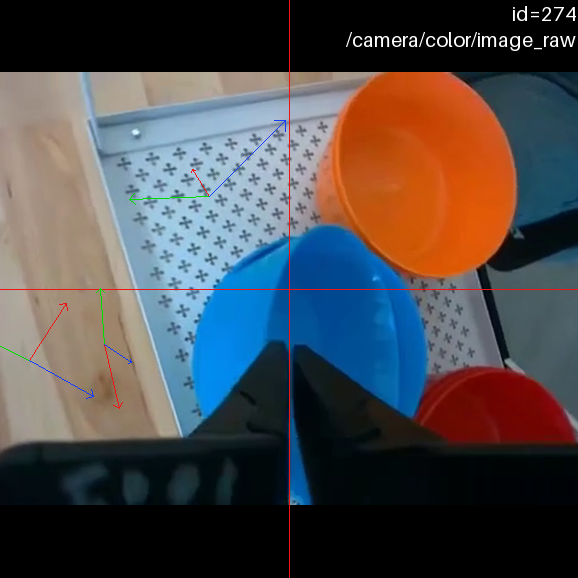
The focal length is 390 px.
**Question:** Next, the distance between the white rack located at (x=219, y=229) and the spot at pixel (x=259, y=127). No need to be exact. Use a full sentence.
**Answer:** In the real scene, the white rack located at (x=219, y=229) and the spot at pixel (x=259, y=127) are separated by 7cm, point to point.

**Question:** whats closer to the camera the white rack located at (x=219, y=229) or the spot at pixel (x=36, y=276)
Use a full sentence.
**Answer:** When the white rack located at (x=219, y=229) and the spot at pixel (x=36, y=276) are compared by distance to the camera, the closer is the spot at pixel (x=36, y=276).

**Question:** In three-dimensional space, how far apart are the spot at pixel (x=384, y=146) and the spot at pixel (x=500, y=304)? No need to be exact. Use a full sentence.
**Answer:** The 3D distance between the spot at pixel (x=384, y=146) and the spot at pixel (x=500, y=304) comes to 15cm.

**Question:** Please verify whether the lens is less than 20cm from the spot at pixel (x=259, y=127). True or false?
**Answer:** false

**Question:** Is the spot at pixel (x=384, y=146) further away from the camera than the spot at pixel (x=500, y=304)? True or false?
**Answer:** false

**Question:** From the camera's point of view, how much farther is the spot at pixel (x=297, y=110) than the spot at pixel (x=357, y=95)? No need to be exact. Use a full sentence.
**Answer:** The spot at pixel (x=297, y=110) is more remote from the camera than the spot at pixel (x=357, y=95) by 5cm.

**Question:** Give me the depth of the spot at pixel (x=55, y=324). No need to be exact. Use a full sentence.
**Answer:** The camera sees the spot at pixel (x=55, y=324) at a depth of 19cm.

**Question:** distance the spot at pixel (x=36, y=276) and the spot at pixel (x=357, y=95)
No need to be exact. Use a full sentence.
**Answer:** The spot at pixel (x=36, y=276) and the spot at pixel (x=357, y=95) sit about 19cm from each other.

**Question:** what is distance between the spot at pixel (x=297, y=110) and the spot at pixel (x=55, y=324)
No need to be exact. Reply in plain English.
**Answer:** Straight-line distance, the spot at pixel (x=297, y=110) to the spot at pixel (x=55, y=324): 19cm.

